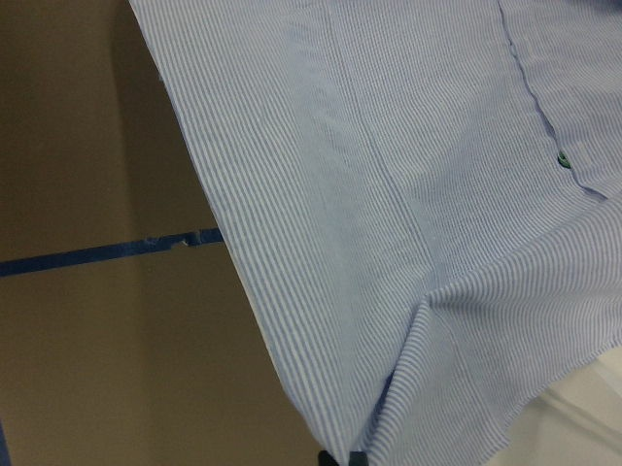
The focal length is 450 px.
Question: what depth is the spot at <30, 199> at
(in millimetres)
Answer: Approx. 290 mm.

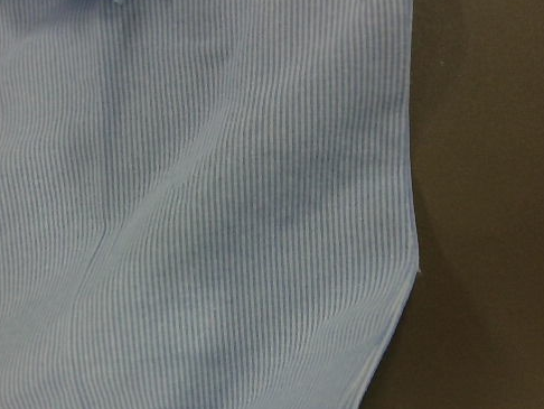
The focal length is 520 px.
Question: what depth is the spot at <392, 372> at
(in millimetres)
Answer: Approx. 222 mm.

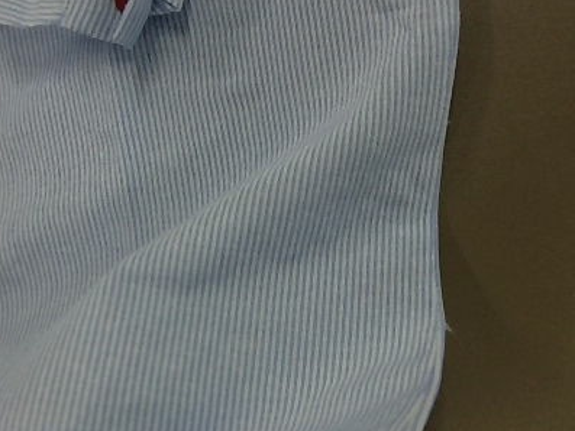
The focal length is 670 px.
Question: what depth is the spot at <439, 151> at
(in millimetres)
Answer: Approx. 245 mm.

